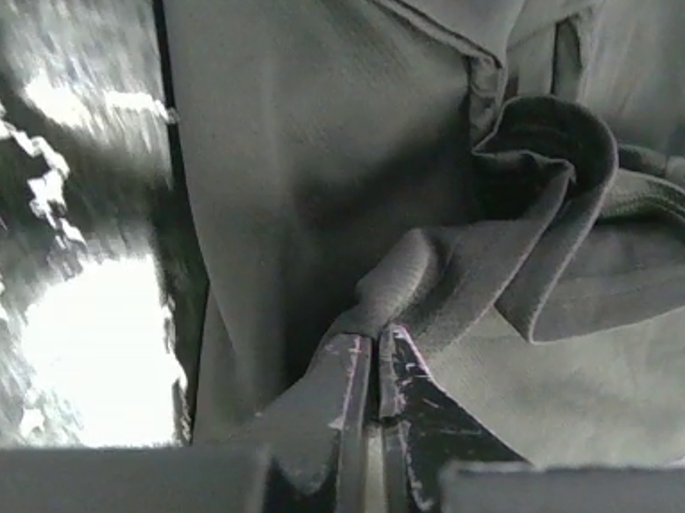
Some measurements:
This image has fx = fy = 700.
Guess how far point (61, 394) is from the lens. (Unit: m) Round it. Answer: Roughly 0.18 m
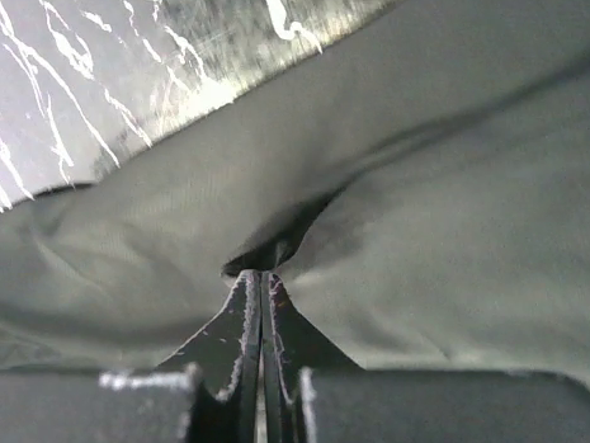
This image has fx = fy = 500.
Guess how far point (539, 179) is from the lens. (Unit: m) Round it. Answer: Roughly 0.14 m
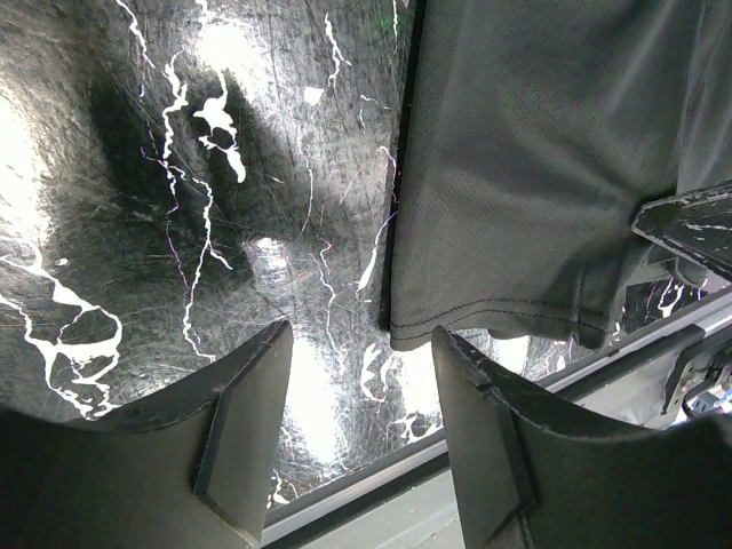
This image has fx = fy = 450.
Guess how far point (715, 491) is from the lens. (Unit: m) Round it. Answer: Roughly 0.04 m
